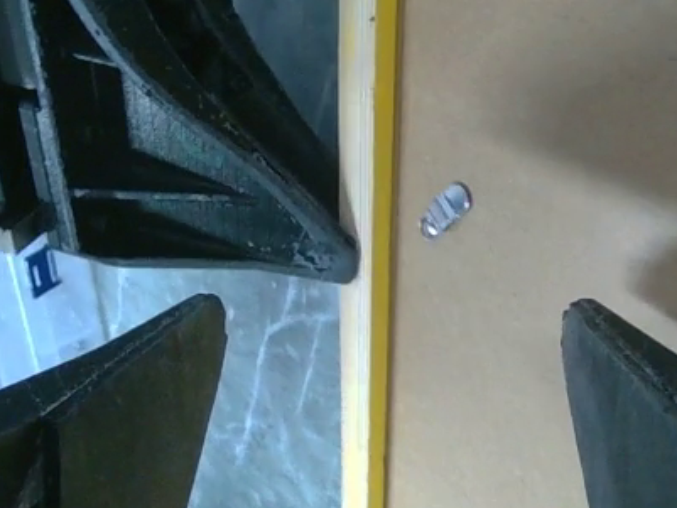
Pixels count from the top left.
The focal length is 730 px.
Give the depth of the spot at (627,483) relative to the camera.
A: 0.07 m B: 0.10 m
B
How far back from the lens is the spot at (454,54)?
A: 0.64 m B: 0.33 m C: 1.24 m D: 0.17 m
D
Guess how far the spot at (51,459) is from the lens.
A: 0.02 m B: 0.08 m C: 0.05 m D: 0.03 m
B
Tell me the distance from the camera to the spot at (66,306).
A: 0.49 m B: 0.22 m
A
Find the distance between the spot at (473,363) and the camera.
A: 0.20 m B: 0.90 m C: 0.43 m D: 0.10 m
A
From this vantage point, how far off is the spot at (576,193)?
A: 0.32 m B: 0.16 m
B
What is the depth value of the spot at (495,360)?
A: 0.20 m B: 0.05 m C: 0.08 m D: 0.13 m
A
